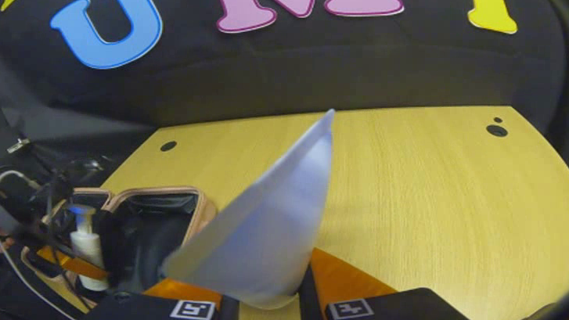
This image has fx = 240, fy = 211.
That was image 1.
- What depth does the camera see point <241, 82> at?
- approximately 55.0 cm
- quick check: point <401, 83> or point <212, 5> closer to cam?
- point <212, 5>
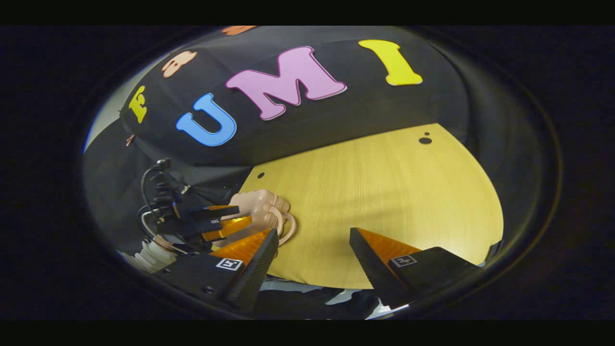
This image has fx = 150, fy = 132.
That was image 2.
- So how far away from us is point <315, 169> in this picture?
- approximately 62.0 cm
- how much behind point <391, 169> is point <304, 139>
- approximately 22.9 cm
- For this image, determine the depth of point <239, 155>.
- approximately 74.5 cm
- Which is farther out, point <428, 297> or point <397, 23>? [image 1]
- point <397, 23>
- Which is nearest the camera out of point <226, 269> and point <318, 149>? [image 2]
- point <226, 269>
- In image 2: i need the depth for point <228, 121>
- approximately 52.9 cm
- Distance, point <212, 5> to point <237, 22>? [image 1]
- approximately 7.5 cm
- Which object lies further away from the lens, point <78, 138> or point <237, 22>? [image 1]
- point <78, 138>
